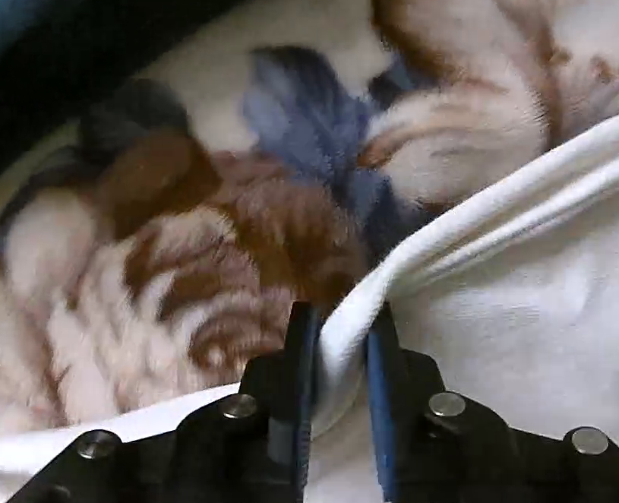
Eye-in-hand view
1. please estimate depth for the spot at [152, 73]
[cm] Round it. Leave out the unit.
17
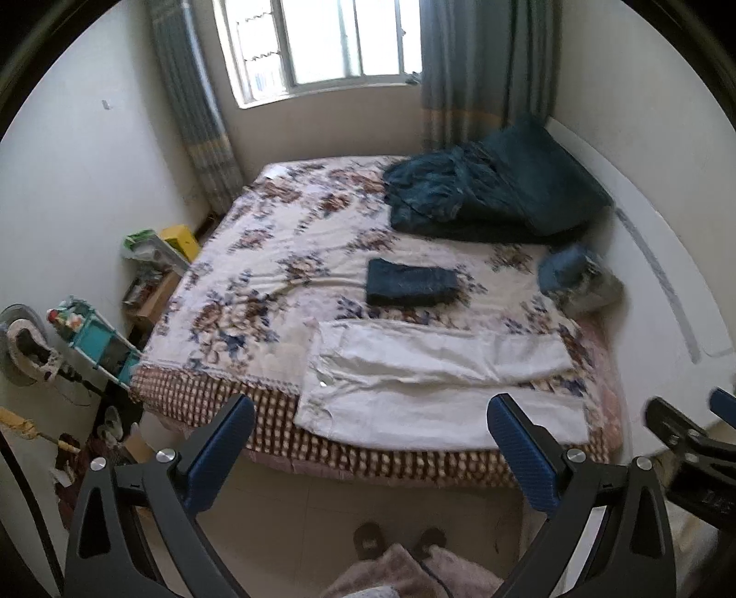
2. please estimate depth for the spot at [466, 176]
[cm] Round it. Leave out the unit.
108
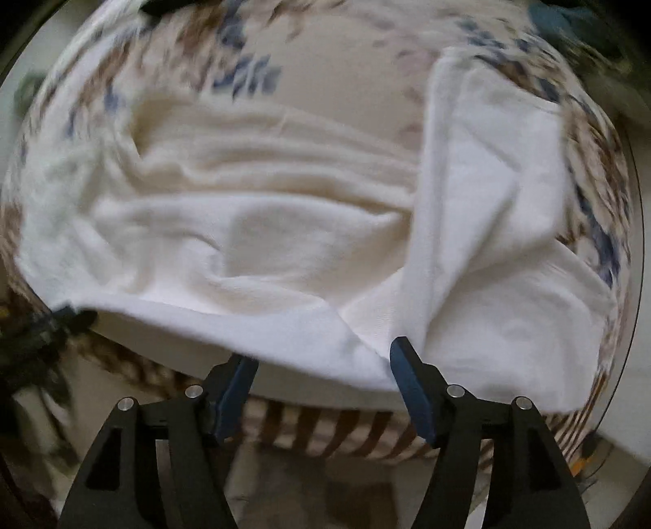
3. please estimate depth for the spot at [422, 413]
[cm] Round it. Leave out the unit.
7
